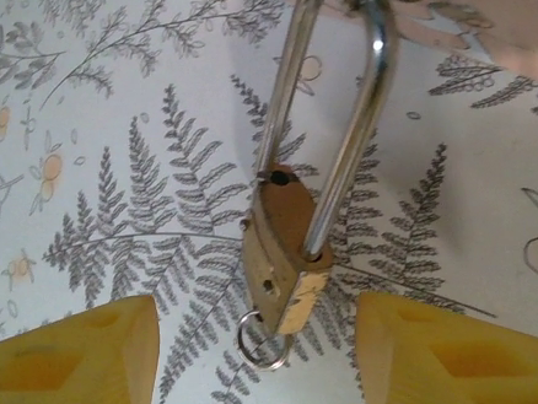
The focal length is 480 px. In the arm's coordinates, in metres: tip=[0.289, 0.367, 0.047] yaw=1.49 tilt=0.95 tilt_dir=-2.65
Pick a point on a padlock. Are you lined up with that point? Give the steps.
Padlock: at (285, 254)
Going straight down, the gripper lands at: (289, 317)
Gap right in the picture ≈ 0.004 m
Gap up in the picture ≈ 0.012 m
Picture right, in the arm's axes = (cos(yaw), sin(yaw)) = (cos(1.49), sin(1.49)) = (0.081, 0.997)
Picture up, in the arm's axes = (-sin(yaw), cos(yaw)) = (-0.997, 0.081)
Move = gap right * picture right + gap up * picture up = 0.004 * (0.081, 0.997) + 0.012 * (-0.997, 0.081) = (-0.012, 0.005) m
New position = tip + move = (0.289, 0.367) + (-0.012, 0.005) = (0.277, 0.372) m
Length of the move = sqrt((-0.012)^2 + 0.005^2) = 0.013 m
Lined up (within 0.02 m)? 0.013 < 0.02, so yes
